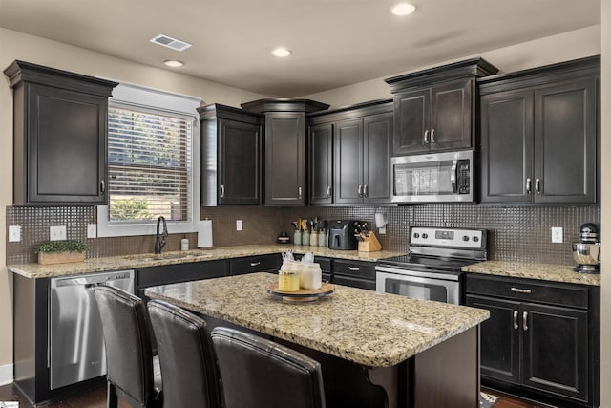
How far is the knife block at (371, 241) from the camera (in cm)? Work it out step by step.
Opposite edges: (358, 246), (381, 246)
True size ≈ 23.5 cm
Size in pixels = 381 − 358 = 23 px
Focal length ≈ 450 px
Distance = focal length × true size / size in pixels = 450 × 23.5 / 23 = 459.8 cm
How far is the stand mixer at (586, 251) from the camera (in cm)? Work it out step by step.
Opposite edges: (588, 222), (588, 273)
True size ≈ 35.5 cm
Size in pixels = 273 − 222 = 51 px
Distance = focal length × true size / size in pixels = 450 × 35.5 / 51 = 313.2 cm
